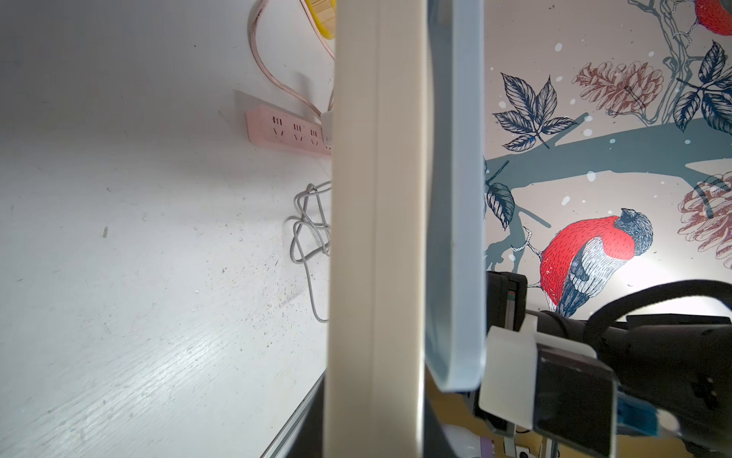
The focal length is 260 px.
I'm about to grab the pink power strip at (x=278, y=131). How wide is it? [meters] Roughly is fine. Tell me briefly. Maybe 0.05 m.
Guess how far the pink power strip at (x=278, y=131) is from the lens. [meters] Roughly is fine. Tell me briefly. About 0.35 m from the camera.
